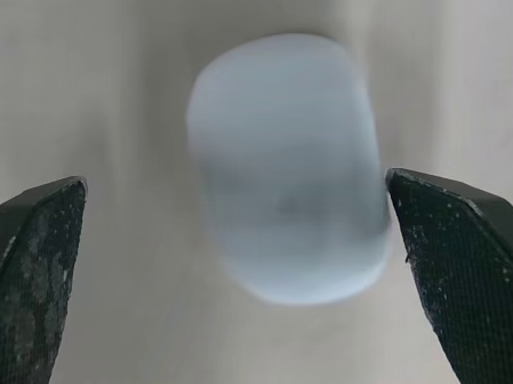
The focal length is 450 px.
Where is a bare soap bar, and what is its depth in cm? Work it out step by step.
Location: (282, 142)
Edge pixels: (262, 39), (315, 302)
Apparent span = √((315 − 262)² + (302 − 39)²) = 268 px
True span ≈ 6.5 cm
Depth = focal length × true span / apparent span = 450 × 6.5 / 268 = 10.9 cm
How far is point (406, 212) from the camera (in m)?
0.091
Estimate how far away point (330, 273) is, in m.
0.102
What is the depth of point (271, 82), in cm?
10.7
